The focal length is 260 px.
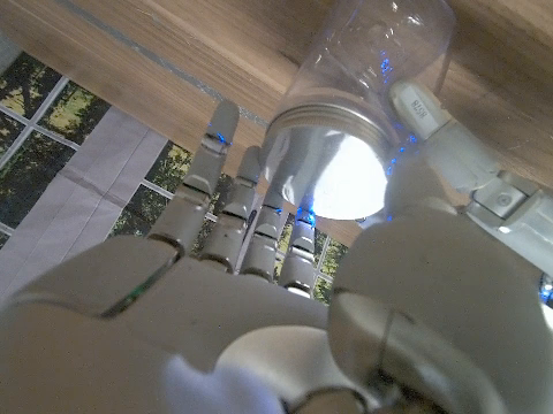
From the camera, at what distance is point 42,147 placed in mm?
573

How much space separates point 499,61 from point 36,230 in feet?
2.421

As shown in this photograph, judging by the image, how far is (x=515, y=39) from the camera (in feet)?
0.566

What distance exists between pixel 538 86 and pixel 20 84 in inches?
35.01

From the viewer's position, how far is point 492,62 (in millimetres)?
188

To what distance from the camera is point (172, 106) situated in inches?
18.53

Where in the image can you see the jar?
(385, 46)

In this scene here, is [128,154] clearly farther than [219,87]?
Yes

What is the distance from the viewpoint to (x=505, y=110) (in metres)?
0.210

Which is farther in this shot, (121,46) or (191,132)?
(191,132)

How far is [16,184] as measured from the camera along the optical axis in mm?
543

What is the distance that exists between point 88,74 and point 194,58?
334 millimetres

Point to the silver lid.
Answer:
(328,167)

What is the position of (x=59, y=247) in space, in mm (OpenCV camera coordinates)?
(-435, 77, 522)

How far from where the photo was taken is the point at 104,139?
23.49 inches

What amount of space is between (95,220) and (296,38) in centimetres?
52.8

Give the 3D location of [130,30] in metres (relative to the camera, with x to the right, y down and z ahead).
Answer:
(-0.195, -0.219, 0.357)

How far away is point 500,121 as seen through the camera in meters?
0.217

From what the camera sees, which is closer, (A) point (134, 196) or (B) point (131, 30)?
(B) point (131, 30)
